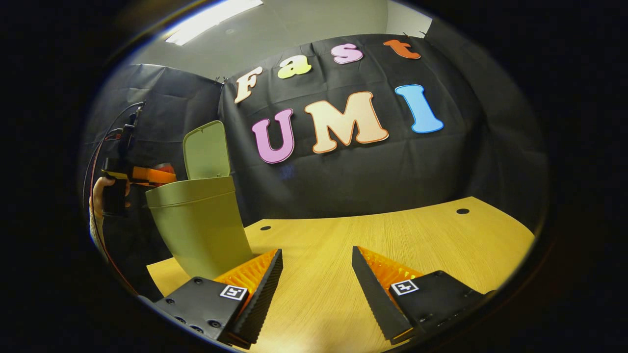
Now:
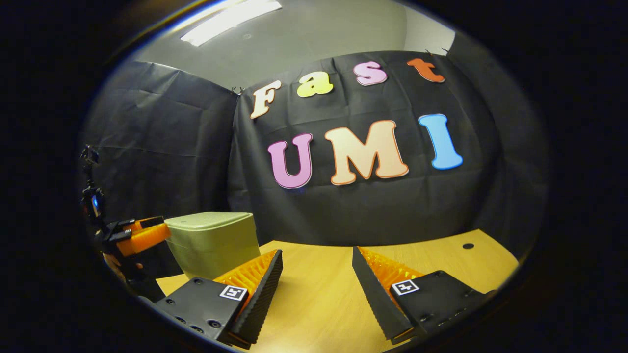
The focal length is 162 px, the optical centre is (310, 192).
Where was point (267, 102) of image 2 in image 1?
[249, 86]
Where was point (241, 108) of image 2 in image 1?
[225, 95]
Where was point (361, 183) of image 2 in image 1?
[343, 150]
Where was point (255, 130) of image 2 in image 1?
[239, 113]
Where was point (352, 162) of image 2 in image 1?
[332, 130]
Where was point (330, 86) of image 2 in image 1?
[309, 67]
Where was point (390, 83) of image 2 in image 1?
[366, 60]
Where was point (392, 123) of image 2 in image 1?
[369, 94]
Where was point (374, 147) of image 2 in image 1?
[353, 116]
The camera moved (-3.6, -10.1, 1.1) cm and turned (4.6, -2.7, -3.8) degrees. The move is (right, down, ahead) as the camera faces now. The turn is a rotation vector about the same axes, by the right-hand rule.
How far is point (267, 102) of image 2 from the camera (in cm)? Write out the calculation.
Match in image 1: (249, 86)
Lens distortion: too large to triangulate
Depth ≈ 95.0 cm
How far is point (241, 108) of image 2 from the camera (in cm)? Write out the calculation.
Match in image 1: (225, 95)
Lens distortion: too large to triangulate
Depth ≈ 103.7 cm
